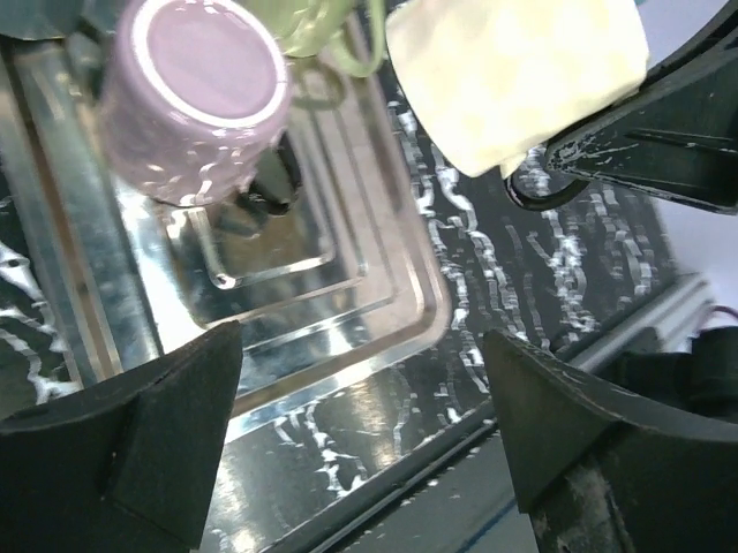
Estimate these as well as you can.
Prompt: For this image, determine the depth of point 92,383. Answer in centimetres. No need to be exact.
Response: 23

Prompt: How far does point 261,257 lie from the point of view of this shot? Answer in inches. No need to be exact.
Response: 12

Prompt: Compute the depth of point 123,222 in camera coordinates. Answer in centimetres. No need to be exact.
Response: 26

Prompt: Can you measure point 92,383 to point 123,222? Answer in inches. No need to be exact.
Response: 4

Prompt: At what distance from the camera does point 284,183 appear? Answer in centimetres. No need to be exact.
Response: 28

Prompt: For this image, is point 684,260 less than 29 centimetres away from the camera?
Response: Nope.

